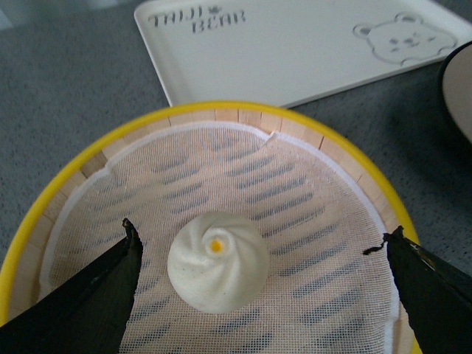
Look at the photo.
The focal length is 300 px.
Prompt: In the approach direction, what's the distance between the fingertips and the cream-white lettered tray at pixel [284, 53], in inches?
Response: 12.2 inches

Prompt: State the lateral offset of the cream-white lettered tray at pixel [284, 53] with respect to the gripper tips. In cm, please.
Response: right: 5.1 centimetres

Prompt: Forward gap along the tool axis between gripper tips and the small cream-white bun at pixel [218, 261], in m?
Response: 0.030 metres

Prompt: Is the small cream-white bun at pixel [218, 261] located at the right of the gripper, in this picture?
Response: no

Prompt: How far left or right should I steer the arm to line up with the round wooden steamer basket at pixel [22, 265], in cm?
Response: left: 12.0 centimetres

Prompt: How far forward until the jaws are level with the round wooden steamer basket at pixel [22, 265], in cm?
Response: 3.3 centimetres

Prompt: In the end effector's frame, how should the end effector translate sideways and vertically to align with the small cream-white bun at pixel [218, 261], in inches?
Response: left: 0.7 inches, then down: 1.5 inches

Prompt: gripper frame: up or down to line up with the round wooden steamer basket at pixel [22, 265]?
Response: down

